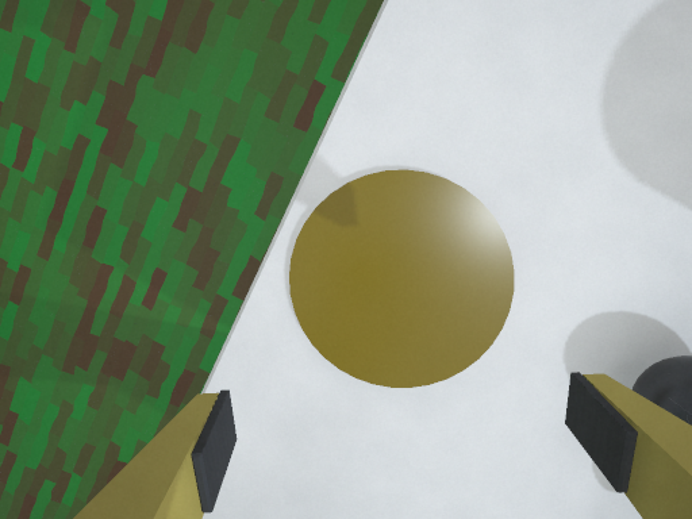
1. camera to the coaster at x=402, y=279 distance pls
17.8 cm
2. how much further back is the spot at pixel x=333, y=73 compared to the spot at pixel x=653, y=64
74.9 cm
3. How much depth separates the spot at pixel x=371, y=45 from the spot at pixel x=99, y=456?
97.9 cm
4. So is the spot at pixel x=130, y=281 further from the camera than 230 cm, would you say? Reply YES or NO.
NO
